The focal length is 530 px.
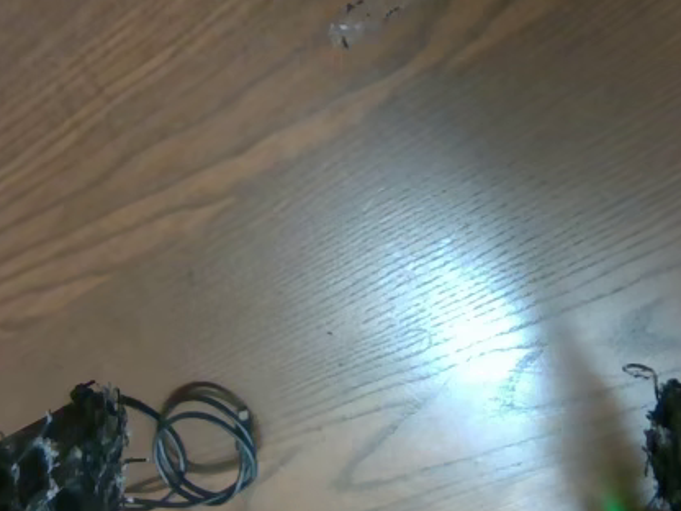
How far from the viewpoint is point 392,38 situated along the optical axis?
10.55 inches

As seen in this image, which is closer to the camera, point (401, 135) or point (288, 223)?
point (401, 135)

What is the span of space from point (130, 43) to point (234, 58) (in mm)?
58

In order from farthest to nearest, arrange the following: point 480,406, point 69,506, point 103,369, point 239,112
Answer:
1. point 103,369
2. point 480,406
3. point 239,112
4. point 69,506

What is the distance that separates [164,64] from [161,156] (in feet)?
0.171

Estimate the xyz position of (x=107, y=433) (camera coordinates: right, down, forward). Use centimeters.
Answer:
(-4.1, 3.1, 9.6)

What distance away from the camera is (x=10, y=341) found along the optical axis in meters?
0.392

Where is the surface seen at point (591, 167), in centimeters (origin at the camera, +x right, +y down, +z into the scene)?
(13.7, -4.8, 28.0)

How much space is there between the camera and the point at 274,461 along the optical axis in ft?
1.335

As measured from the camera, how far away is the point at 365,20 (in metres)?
0.266

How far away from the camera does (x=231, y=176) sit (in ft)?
1.029

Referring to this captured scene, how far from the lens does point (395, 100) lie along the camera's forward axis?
281 mm

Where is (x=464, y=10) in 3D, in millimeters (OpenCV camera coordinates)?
(62, -122, 257)

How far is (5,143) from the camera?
0.326 meters

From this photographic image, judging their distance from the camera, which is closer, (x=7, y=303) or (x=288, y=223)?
(x=288, y=223)

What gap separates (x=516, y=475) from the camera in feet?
1.249

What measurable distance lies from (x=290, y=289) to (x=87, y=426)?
25.0 cm

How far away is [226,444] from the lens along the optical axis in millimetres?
406

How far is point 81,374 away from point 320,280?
0.649 ft

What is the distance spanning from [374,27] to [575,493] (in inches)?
13.72

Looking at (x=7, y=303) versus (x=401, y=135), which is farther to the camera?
(x=7, y=303)

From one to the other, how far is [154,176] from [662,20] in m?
0.284

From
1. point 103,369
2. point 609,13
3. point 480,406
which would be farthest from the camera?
point 103,369
